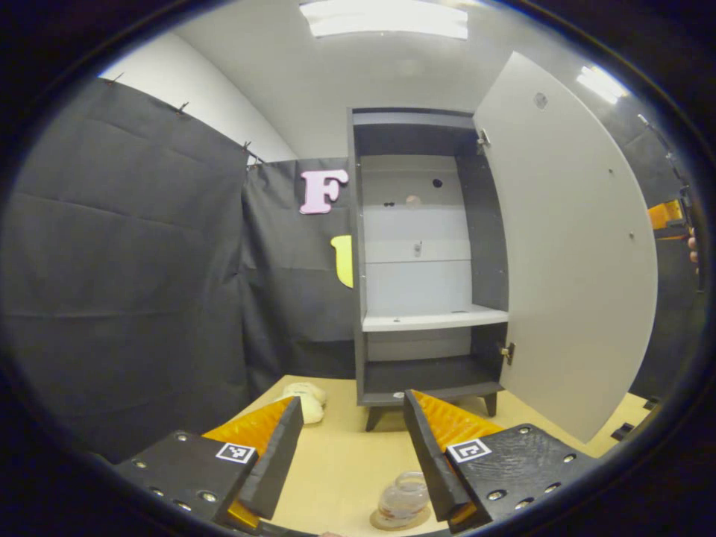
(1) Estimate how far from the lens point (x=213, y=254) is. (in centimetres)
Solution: About 101.7cm from the camera.
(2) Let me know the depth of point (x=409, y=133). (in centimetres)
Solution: 62.1cm, roughly.
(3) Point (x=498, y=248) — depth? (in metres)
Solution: 0.555m from the camera.
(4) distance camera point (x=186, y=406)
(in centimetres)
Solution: Approximately 62.1cm.
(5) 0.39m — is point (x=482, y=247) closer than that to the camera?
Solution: Nope.
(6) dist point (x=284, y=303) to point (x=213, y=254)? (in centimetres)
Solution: Straight line: 45.4cm.
